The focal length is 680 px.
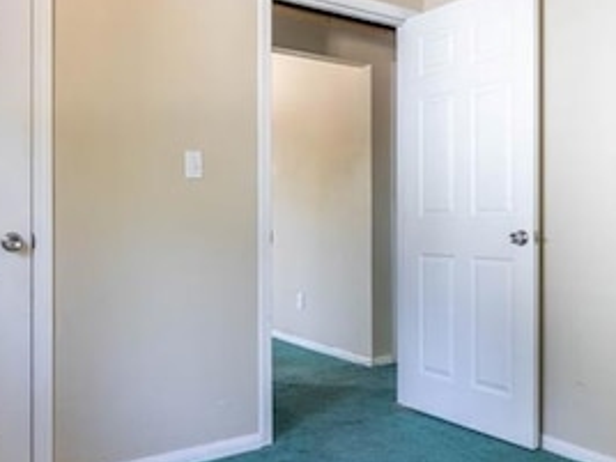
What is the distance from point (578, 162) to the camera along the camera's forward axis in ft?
8.56

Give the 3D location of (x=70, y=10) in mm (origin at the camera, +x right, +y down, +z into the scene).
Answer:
(-821, -780, 2514)

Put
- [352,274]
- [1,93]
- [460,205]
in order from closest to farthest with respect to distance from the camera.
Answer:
[1,93] → [460,205] → [352,274]

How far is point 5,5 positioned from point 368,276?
2.59 m

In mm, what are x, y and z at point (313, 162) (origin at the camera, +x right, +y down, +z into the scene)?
(64, -494, 4882)

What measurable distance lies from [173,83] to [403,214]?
51.4 inches

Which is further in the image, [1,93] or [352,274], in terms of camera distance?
[352,274]

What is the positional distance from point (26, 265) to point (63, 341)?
0.30 m

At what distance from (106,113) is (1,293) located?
2.35 ft

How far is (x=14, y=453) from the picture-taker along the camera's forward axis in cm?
246

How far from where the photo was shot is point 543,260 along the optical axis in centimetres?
274

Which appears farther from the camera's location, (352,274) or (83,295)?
(352,274)

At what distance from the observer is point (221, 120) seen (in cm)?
283

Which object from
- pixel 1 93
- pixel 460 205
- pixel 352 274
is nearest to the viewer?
pixel 1 93

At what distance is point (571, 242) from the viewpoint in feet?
8.64

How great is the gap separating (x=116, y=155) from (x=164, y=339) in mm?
722

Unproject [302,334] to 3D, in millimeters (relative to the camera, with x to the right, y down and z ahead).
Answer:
(-16, 760, 5081)

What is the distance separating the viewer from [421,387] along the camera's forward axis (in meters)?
3.32

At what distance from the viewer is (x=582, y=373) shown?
2.60m

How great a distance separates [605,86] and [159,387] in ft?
6.80

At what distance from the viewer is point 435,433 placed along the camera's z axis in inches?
118

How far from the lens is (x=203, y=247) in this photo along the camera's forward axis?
2805 mm
